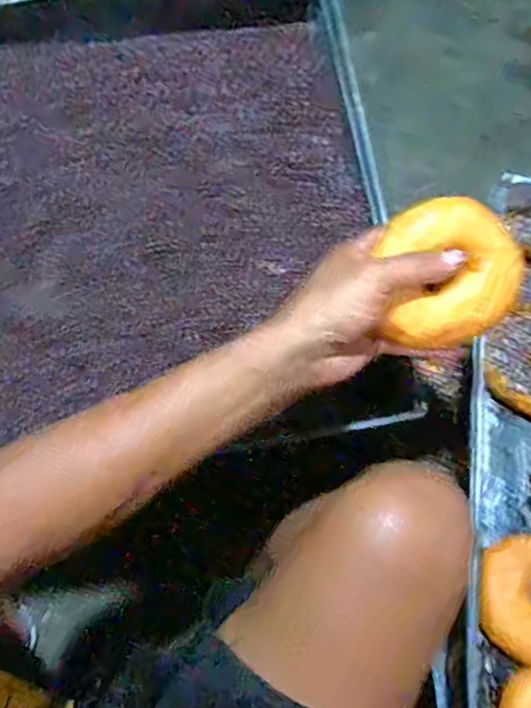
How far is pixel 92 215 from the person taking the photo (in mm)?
545

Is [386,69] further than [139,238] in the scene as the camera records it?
Yes

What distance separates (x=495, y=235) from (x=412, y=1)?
1147 millimetres

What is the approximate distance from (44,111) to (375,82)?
95.5cm

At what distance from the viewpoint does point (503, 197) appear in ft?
1.89

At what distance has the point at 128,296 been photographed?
52.7cm

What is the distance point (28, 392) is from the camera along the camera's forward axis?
493 mm

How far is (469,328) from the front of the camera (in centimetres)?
38.0

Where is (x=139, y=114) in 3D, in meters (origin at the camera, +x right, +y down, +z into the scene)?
(-0.131, -0.244, 0.585)

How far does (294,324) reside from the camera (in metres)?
0.34

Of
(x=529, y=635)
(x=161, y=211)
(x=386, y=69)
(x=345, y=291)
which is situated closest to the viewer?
(x=345, y=291)

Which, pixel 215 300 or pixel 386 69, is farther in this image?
pixel 386 69

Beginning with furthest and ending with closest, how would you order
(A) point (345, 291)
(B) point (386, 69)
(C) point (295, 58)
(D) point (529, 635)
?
(B) point (386, 69) > (C) point (295, 58) > (D) point (529, 635) > (A) point (345, 291)

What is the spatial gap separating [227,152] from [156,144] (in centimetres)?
7.3

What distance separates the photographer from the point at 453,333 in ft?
1.25

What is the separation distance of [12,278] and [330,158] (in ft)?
1.08

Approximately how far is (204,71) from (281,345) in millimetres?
406

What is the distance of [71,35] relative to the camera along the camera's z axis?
0.59m

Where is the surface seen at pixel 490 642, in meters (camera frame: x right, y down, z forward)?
(0.190, 0.245, 0.481)

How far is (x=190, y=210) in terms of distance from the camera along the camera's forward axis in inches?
21.79

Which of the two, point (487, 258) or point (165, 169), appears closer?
point (487, 258)

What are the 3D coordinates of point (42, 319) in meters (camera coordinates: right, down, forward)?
(-0.207, -0.032, 0.512)

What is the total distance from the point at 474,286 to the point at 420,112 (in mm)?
1133
